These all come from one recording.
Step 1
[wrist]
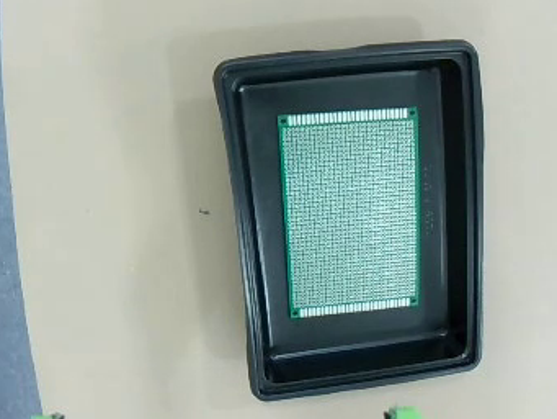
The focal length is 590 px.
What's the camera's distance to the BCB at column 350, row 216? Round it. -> 13 in
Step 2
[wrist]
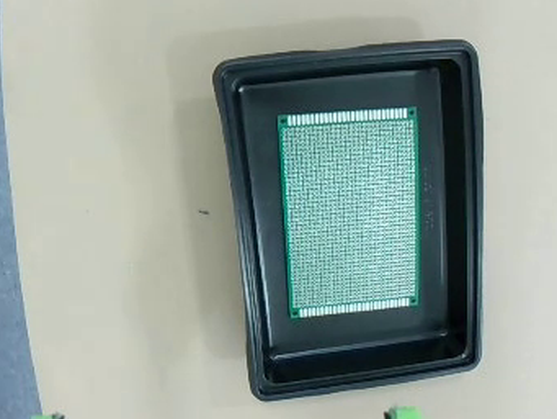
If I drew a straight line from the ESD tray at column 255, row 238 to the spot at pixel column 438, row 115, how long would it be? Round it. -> 5 in
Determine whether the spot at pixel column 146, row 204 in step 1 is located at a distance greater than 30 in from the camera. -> No
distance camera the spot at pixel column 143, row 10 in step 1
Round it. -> 12 in
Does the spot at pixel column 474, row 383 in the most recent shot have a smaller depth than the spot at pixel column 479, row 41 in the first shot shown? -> No
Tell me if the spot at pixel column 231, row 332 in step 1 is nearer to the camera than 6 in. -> No
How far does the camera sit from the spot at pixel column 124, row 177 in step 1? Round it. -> 13 in
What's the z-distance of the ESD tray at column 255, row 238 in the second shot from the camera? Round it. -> 13 in
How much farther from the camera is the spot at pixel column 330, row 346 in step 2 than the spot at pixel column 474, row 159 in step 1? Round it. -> 2 in
